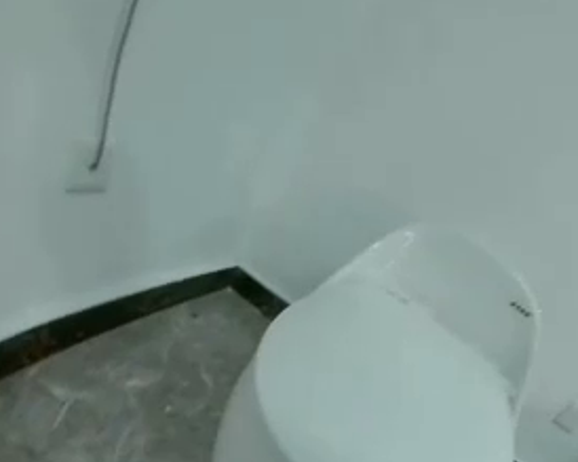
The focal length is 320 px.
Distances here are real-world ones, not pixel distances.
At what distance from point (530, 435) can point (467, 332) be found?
2.077ft

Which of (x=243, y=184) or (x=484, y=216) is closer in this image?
(x=484, y=216)

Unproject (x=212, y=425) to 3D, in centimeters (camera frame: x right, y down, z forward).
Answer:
(-20.0, 41.3, 66.1)

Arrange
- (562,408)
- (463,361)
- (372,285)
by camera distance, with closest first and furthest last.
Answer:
(463,361) → (372,285) → (562,408)

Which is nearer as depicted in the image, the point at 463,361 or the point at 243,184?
the point at 463,361

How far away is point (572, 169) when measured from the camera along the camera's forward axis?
2.144 feet

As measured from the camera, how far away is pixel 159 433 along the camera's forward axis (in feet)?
1.96

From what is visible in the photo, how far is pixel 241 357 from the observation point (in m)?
0.91

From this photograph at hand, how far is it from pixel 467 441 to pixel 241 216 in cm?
95.2

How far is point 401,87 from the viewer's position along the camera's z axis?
2.965 feet

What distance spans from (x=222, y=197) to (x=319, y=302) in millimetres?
622

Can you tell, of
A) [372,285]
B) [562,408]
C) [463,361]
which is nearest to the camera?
[463,361]

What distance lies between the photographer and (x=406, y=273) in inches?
22.83

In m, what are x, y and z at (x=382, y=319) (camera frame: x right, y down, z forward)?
(0.132, 0.127, 0.440)

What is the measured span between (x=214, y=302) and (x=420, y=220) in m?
0.71

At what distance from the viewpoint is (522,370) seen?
1.402 ft

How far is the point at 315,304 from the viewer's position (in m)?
0.42

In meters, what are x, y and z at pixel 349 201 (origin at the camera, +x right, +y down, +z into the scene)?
(0.177, -0.093, 0.991)

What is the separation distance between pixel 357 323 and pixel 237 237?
31.26 inches

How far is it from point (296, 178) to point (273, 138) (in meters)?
0.15

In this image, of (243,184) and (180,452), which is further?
(243,184)

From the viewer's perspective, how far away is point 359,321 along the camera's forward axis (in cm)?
41.3

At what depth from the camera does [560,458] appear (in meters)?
0.60
